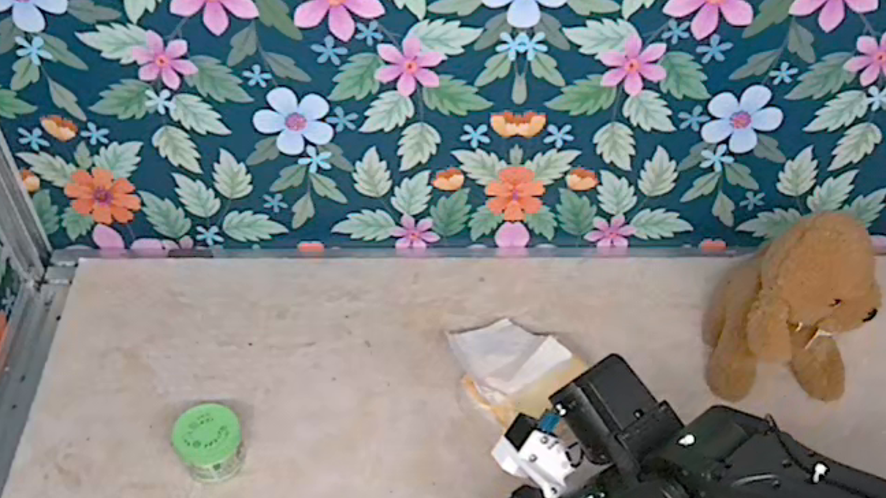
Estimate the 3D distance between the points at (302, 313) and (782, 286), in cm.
53.9
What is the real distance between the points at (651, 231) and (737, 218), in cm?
10.5
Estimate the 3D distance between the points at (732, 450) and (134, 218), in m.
0.849
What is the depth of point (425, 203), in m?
1.212
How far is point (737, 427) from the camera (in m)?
0.664
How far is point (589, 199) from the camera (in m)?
1.210
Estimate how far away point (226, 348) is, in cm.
114.7
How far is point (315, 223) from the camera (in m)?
1.232
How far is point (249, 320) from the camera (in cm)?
117.5
